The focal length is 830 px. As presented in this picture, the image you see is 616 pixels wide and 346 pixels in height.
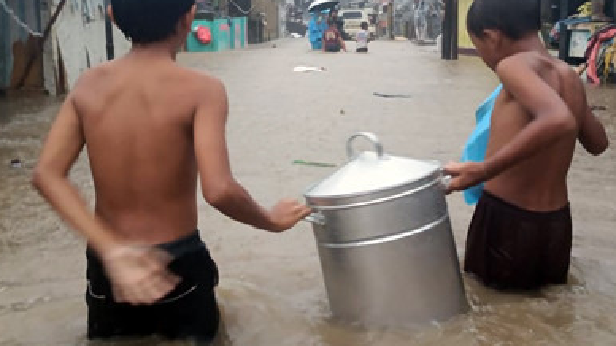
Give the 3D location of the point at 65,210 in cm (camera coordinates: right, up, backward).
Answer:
(-63, -10, -221)

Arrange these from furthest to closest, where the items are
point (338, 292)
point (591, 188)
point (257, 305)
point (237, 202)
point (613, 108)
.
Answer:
point (613, 108), point (591, 188), point (257, 305), point (338, 292), point (237, 202)

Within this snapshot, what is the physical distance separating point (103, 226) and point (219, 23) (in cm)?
2482

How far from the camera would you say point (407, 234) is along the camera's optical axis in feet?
8.39

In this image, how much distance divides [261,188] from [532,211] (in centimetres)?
293

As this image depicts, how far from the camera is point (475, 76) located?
15395 millimetres

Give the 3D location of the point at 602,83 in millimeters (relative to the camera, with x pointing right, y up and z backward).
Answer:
(5020, 1528, -14003)

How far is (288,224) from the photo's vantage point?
2.33 meters

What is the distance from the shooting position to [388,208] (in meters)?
2.50

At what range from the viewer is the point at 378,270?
260cm

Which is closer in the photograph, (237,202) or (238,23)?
(237,202)

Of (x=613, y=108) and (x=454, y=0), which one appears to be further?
(x=454, y=0)

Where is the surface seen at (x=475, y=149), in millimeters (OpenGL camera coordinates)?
(678, 93, -3344)

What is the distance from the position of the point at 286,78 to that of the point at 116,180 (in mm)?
13086

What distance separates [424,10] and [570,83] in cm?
3197

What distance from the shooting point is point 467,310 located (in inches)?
113

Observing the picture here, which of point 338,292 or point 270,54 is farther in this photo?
point 270,54

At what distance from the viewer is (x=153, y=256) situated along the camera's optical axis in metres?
2.20

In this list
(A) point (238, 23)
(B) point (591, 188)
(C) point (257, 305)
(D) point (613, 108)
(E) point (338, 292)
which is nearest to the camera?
(E) point (338, 292)

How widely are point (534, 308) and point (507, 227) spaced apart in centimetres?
31

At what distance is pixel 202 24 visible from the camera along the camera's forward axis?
25.1 m

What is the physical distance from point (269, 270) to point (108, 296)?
4.55ft

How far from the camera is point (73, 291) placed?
354 centimetres
